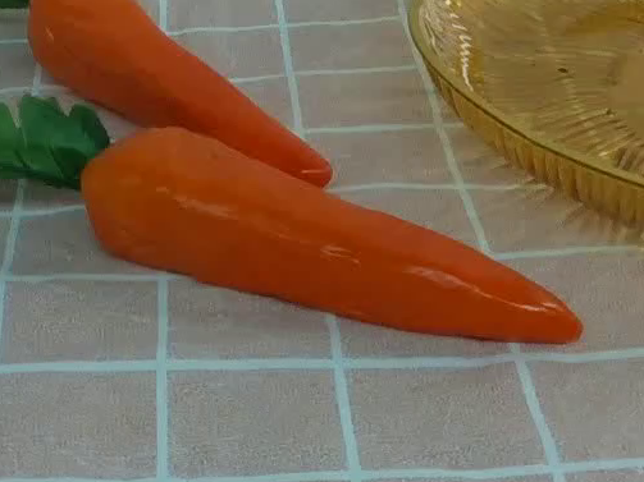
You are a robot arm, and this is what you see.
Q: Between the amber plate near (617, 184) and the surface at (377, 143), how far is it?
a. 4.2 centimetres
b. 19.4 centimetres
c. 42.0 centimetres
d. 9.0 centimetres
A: d
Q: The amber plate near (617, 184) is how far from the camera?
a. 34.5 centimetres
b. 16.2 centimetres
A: a
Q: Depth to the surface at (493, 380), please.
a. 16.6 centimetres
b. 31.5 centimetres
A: b
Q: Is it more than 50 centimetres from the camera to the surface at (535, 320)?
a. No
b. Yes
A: a
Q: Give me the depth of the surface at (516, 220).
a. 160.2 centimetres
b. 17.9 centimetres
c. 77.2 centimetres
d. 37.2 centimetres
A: d
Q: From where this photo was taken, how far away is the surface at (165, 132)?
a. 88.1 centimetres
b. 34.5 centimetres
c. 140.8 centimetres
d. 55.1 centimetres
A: b
